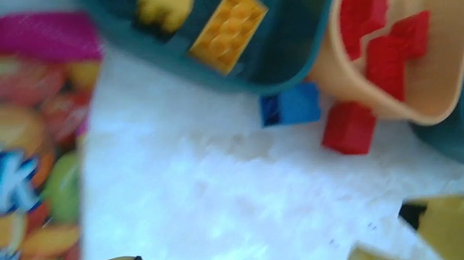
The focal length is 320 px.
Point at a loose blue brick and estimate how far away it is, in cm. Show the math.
Pixel: (292, 105)
Edge pixels: (259, 108), (319, 100)
Size in the image = sqrt((319 - 259)^2 + (108 - 100)^2) = 61 px
True size: about 5.1 cm
Distance = focal length * true size / size in the image = 320 * 5.1 / 61 = 26.8 cm
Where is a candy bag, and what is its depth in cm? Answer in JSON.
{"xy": [41, 138], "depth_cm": 16.8}
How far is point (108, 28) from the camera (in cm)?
16.6
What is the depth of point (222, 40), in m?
0.24
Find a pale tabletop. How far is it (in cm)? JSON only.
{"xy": [228, 204], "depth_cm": 26.5}
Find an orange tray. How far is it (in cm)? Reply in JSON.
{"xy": [425, 98], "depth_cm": 32.4}
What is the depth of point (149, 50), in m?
0.18
